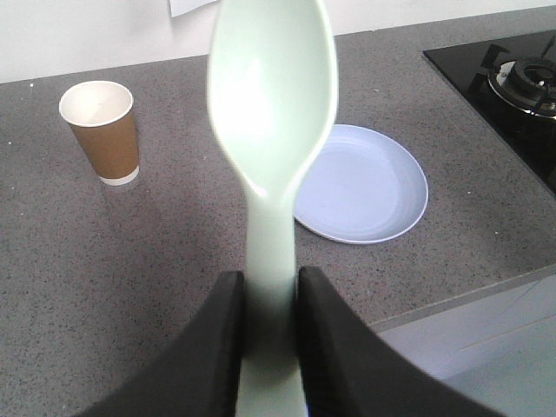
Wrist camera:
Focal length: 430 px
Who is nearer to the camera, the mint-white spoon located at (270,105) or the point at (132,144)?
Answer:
Closer: the mint-white spoon located at (270,105)
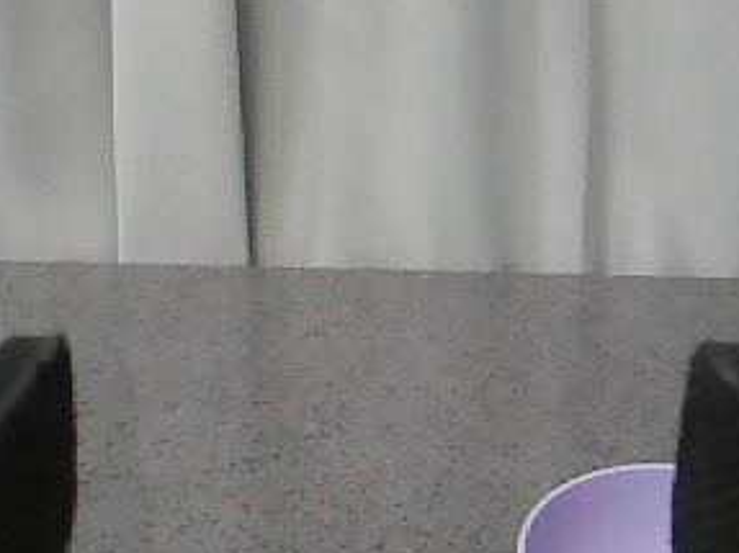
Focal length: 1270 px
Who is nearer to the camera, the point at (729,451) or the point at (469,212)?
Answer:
Closer: the point at (729,451)
